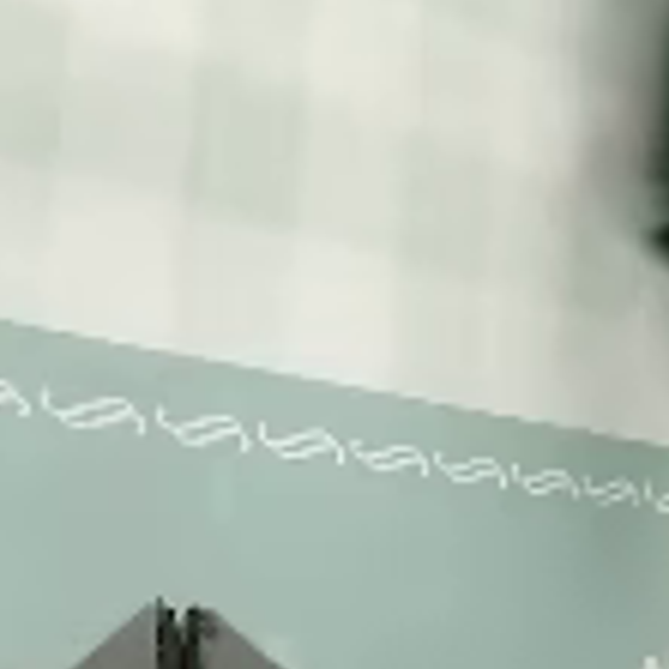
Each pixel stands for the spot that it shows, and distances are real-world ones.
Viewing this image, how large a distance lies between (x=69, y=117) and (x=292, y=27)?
0.263 ft

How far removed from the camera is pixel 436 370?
439 millimetres

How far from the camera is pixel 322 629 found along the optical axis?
40.4 cm

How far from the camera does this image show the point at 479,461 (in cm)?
45.0

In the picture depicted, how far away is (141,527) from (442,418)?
0.372ft

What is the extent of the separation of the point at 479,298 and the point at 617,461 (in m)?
0.085

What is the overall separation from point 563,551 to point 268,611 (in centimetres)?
12.5

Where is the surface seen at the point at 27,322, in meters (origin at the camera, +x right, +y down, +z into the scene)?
(-0.074, -0.003, 0.345)

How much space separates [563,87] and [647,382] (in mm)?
105

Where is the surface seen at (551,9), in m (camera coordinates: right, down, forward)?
(0.069, -0.104, 0.483)

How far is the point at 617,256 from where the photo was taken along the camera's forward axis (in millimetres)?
500

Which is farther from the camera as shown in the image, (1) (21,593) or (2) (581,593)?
(2) (581,593)

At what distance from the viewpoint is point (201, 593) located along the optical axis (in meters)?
0.376

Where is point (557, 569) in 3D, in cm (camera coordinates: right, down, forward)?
(7.2, 7.6, 47.2)

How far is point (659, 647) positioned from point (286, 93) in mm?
238

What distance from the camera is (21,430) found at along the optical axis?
342 mm

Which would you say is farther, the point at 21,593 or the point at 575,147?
the point at 575,147

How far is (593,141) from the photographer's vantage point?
494mm

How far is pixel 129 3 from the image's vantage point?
37.1 cm

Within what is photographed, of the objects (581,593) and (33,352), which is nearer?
(33,352)

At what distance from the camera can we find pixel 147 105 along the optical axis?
0.373 m
